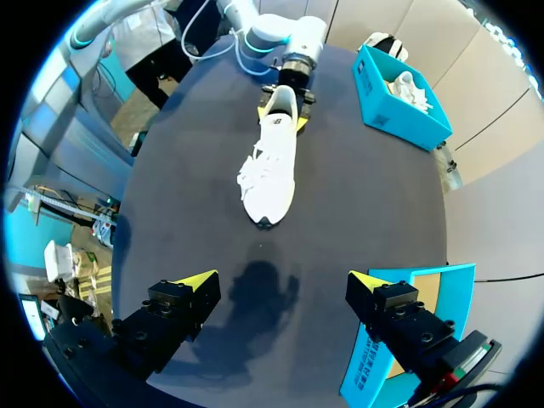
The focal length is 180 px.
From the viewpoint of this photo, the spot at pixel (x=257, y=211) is 31.2 cm away.
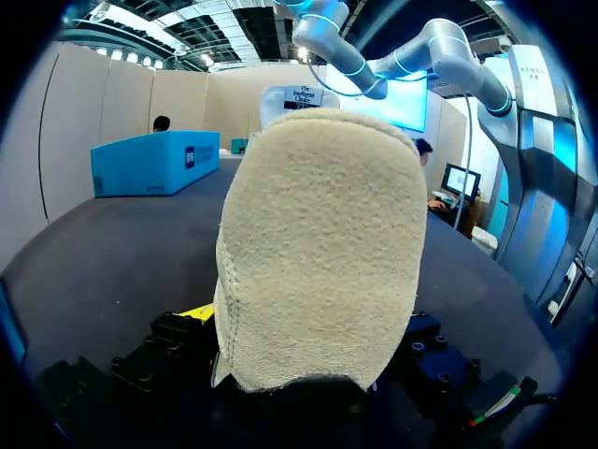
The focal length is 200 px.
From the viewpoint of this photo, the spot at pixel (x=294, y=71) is 182.6 cm away.
